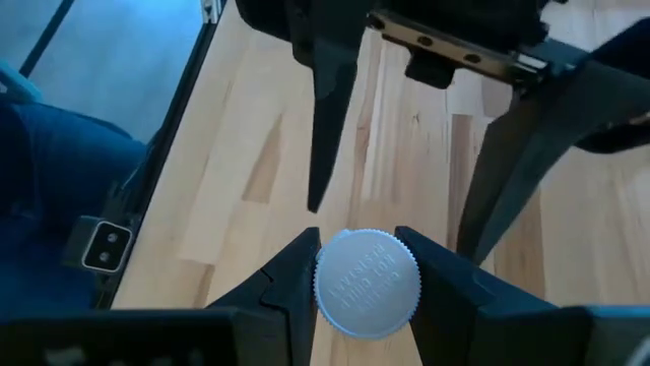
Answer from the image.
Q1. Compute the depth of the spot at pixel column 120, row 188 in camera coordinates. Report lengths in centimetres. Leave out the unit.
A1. 33.7

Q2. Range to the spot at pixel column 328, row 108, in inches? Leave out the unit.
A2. 4.6

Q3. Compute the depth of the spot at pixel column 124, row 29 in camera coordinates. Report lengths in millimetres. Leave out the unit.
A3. 1693

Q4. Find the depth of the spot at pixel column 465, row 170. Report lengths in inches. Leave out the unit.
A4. 13.4

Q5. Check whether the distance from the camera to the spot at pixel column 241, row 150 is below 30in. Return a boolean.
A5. true

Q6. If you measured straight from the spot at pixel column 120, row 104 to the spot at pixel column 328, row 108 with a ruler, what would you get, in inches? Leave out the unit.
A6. 68.2

